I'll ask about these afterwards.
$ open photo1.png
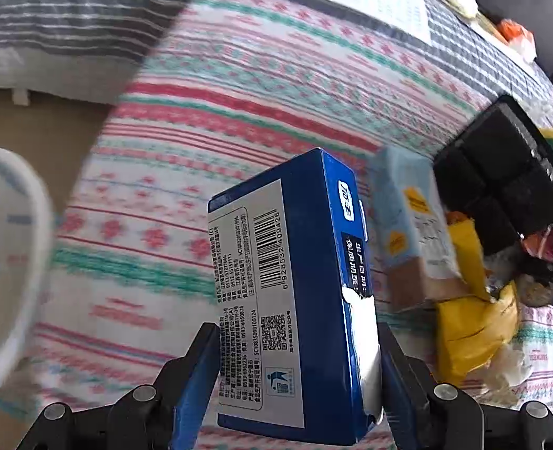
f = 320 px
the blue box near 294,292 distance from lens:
9cm
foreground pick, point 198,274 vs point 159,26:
Point 198,274
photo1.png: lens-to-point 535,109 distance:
31cm
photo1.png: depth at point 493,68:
40cm
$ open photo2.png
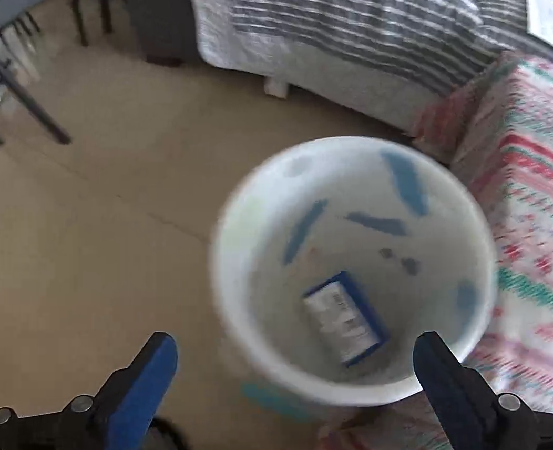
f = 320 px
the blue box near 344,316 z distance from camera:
34cm
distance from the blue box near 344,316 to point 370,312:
3cm
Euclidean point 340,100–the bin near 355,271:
37cm
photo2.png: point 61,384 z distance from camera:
42cm
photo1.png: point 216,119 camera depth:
23cm
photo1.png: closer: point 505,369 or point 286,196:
Point 286,196
